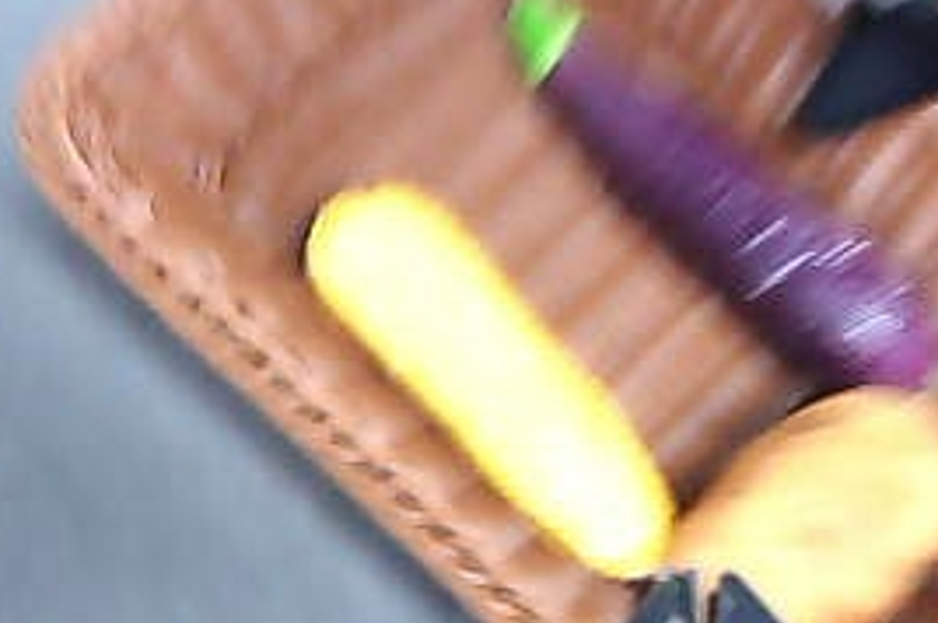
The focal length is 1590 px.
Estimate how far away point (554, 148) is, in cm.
60.9
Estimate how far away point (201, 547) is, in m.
0.537
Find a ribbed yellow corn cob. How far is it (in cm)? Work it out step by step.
Location: (390, 260)
Edges: (332, 198), (662, 551)
Apparent size = sqrt((662 - 332)**2 + (551 - 198)**2) = 483 px
True size ~ 16.6 cm
Distance = focal length * true size / apparent size = 1590 * 16.6 / 483 = 54.6 cm
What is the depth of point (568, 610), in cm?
48.0
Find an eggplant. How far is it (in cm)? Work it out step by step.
Location: (803, 271)
Edges: (669, 240), (749, 157)
Apparent size = sqrt((749 - 669)**2 + (240 - 157)**2) = 115 px
True size ~ 4.2 cm
Distance = focal length * true size / apparent size = 1590 * 4.2 / 115 = 58.1 cm
